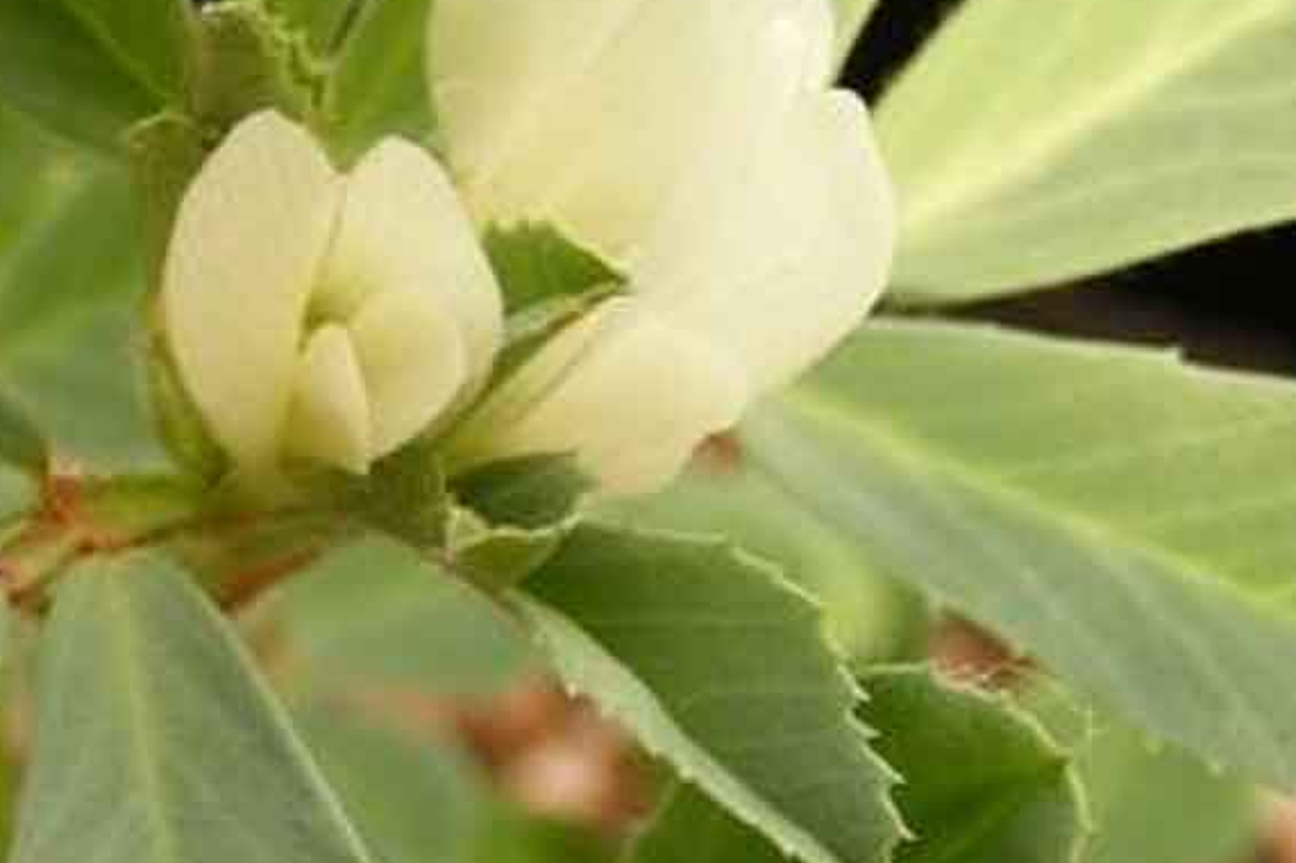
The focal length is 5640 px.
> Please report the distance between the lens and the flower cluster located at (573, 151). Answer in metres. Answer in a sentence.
The z-distance from the camera to the flower cluster located at (573, 151) is 0.147 m.
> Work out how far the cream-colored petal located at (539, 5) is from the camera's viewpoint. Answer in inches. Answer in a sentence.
The distance between the lens and the cream-colored petal located at (539, 5) is 5.8 in.
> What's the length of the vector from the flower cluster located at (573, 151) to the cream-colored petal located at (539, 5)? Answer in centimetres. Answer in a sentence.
The distance of the flower cluster located at (573, 151) from the cream-colored petal located at (539, 5) is about 0.4 cm.
